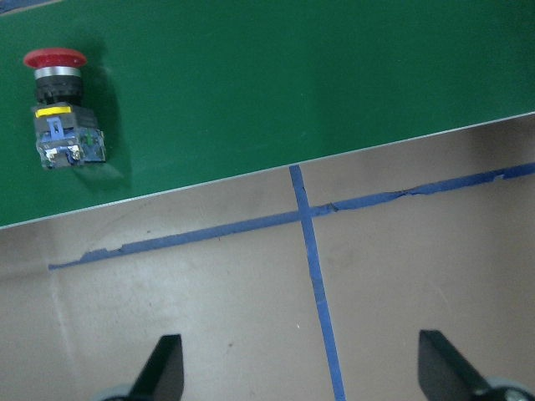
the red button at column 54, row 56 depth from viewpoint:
27 centimeters
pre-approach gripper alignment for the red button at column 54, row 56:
left 16 centimeters; up 14 centimeters
